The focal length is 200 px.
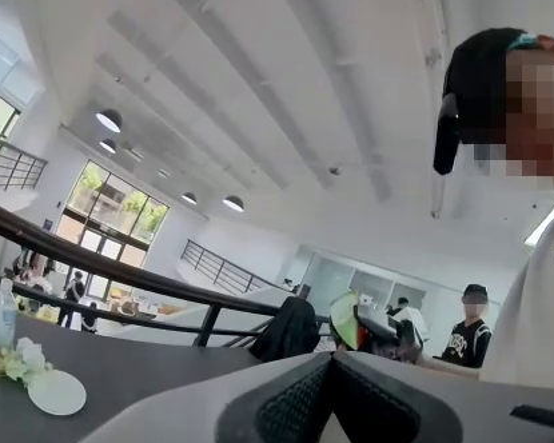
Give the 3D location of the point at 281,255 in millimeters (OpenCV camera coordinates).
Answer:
(91, 920, 5496)

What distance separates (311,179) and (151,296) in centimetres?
663.8

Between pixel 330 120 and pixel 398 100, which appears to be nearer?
pixel 398 100

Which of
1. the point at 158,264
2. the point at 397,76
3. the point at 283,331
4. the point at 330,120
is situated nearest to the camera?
the point at 283,331

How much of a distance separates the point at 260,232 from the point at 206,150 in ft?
9.055

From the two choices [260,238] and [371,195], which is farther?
[260,238]

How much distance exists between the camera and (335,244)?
4.483 metres

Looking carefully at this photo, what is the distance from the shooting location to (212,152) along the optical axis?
5.544 metres

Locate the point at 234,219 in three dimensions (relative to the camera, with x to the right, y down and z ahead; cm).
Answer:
(-149.0, -8.1, 727.0)

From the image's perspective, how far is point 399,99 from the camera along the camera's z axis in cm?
199.3

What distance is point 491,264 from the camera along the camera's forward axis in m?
2.132

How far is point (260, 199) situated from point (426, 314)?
5.715 meters

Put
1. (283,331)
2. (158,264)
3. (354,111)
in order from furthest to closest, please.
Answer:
(158,264) > (354,111) > (283,331)

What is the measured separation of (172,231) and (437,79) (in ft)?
27.678

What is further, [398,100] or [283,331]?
[398,100]

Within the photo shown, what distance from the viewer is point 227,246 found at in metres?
6.822

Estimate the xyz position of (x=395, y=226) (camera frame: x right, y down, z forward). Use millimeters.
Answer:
(2426, 39, 3687)

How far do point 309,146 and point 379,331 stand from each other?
13.403ft

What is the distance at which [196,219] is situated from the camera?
824.3 centimetres

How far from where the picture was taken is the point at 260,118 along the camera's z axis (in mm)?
3808

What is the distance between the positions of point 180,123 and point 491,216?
684.9 cm

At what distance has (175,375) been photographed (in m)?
0.613

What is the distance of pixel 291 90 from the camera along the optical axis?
292.8 centimetres
